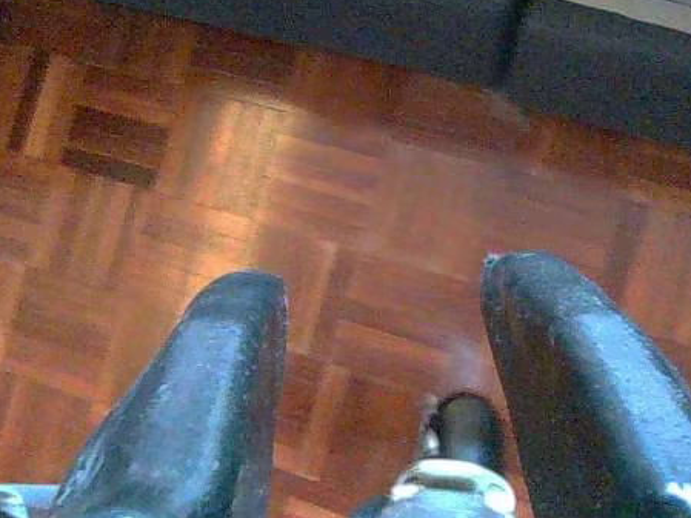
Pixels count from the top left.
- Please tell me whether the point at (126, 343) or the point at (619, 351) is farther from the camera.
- the point at (126, 343)
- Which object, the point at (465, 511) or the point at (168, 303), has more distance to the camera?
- the point at (168, 303)
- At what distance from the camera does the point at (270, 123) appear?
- 700 mm
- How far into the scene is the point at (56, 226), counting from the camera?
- 744 mm
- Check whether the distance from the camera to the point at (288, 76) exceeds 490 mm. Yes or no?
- yes
